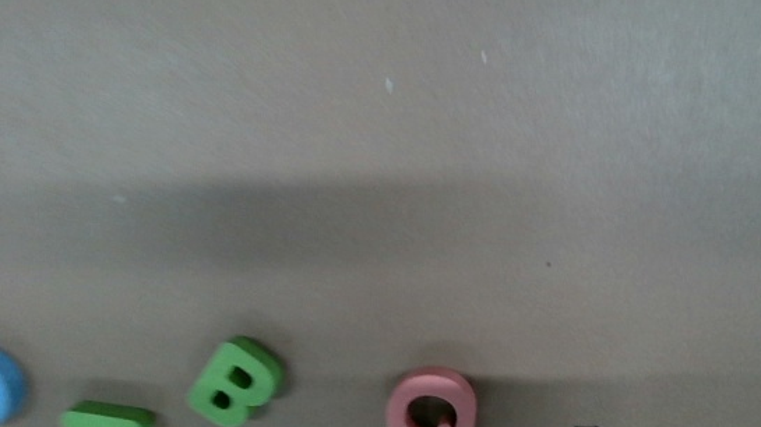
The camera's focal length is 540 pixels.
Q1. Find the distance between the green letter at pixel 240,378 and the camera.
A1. Approx. 19.8 centimetres

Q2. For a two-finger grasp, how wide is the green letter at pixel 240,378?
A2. Approx. 2.5 centimetres

